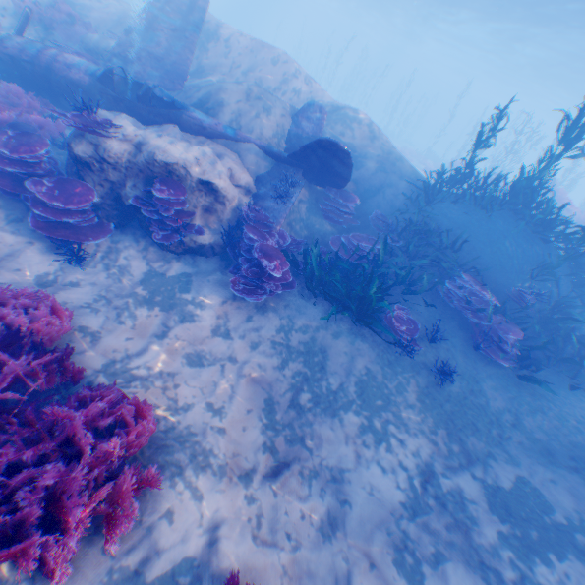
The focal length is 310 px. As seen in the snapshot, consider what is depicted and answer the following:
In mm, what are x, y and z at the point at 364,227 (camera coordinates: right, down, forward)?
(2360, -2138, 10251)

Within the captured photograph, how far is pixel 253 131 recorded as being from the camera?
8989mm

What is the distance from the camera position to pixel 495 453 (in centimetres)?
576

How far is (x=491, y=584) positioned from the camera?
4171 mm

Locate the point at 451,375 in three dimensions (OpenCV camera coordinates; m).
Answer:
(3.42, 1.76, 6.80)

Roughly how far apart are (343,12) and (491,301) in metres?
68.6

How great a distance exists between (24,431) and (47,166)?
6.03 metres

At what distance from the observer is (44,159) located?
6.74m

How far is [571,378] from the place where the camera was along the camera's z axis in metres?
7.63

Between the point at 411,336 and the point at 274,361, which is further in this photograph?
the point at 411,336

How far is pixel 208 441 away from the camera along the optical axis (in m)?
4.86

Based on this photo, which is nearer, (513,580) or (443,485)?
(513,580)

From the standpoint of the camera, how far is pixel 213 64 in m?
13.2

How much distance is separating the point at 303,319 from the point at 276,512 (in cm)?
384

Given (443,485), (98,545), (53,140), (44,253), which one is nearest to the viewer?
(98,545)

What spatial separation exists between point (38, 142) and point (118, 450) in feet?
21.9

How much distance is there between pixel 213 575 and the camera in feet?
11.6

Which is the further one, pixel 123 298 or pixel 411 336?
pixel 411 336

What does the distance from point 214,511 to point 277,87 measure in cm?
1453

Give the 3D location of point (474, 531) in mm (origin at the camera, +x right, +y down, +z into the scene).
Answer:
(2651, 3469, 4678)

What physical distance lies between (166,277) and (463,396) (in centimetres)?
694

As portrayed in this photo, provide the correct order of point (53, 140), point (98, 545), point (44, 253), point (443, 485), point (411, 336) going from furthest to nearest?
point (53, 140) → point (411, 336) → point (44, 253) → point (443, 485) → point (98, 545)

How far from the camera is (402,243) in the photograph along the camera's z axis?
30.6 ft
